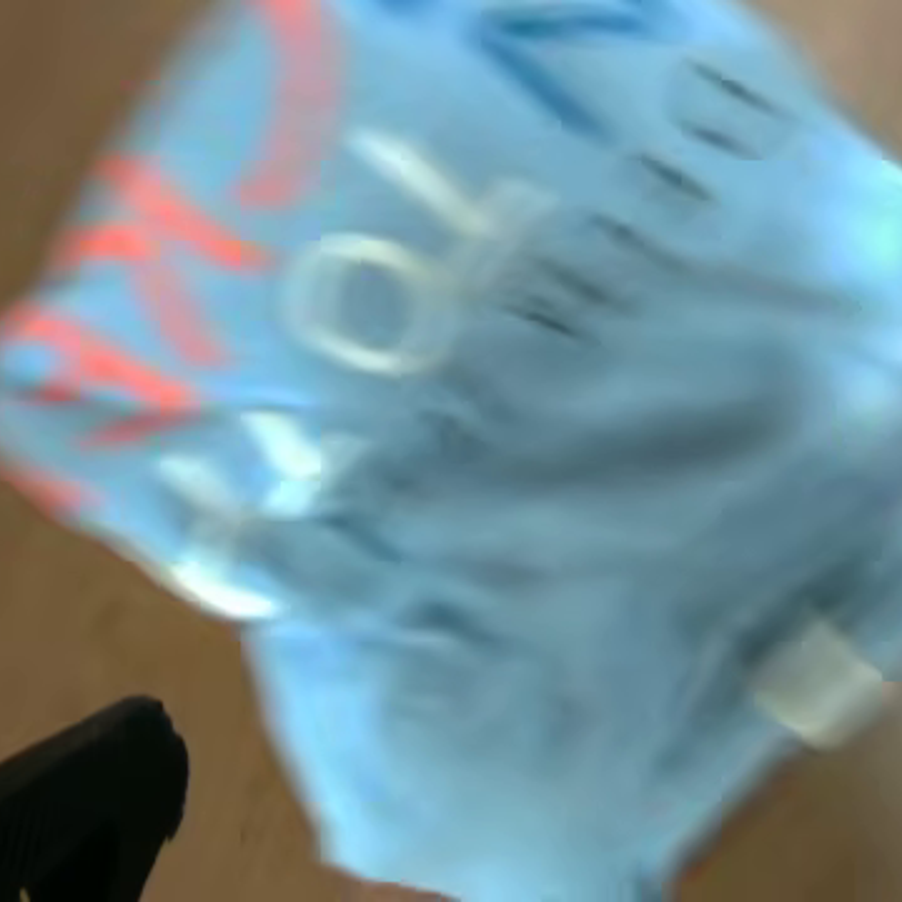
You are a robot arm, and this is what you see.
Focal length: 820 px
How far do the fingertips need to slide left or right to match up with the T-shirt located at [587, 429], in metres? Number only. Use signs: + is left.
-0.007
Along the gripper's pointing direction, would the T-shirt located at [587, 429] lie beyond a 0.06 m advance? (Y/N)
Y
